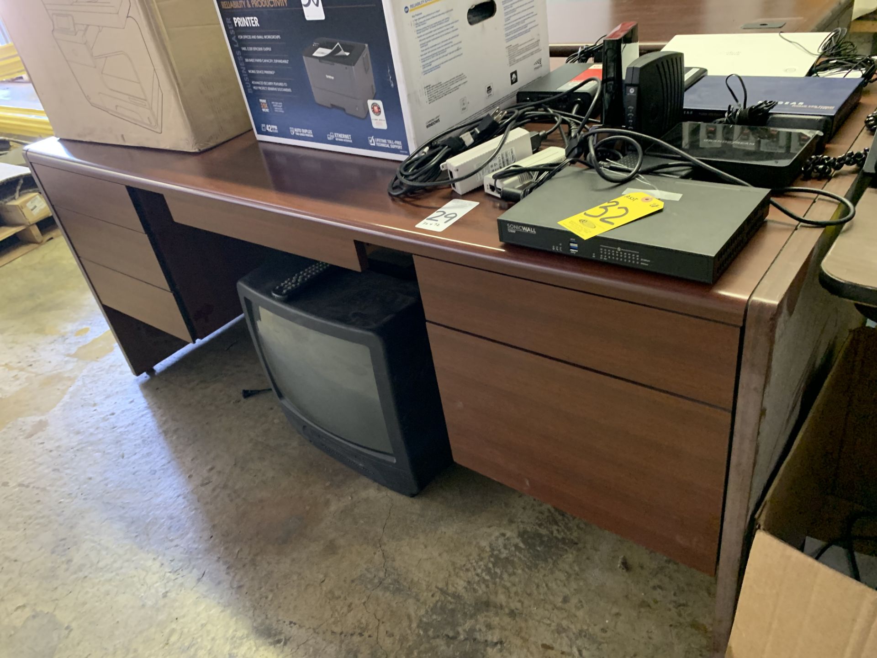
| more distant of the white power adapter seen at (482, 154) / the yellow auction tag | the white power adapter |
| more distant of the spot at (218, 56) / the spot at (323, 60) | the spot at (218, 56) |
| more distant of the spot at (264, 233) / the spot at (133, 555) | the spot at (133, 555) |
| the white electronic device seen at (750, 53) z-depth | 1.6 m |
| the tv remote control depth estimate | 1.6 m |
